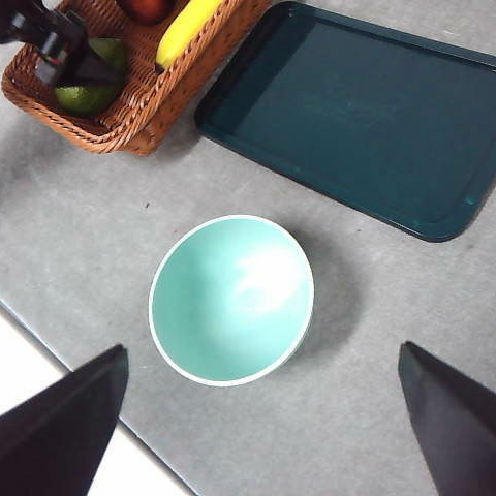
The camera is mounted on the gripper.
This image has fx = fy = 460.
> How would the fingertips need to move, in millimeters along the camera axes x right, y down, z forward, to reach the banana? Give x, y, z.
(-73, -240, 312)
